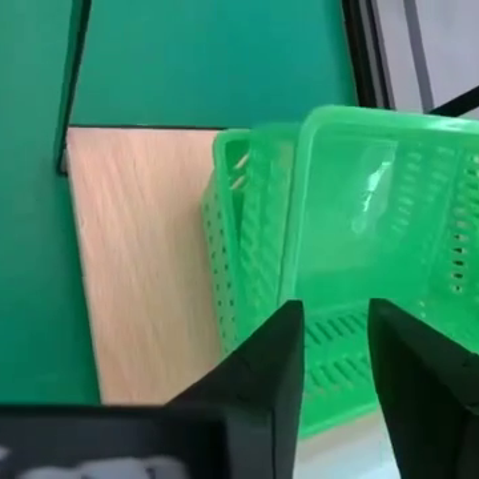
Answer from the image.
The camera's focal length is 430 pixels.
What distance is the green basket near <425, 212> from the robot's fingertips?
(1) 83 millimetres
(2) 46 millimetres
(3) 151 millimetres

3

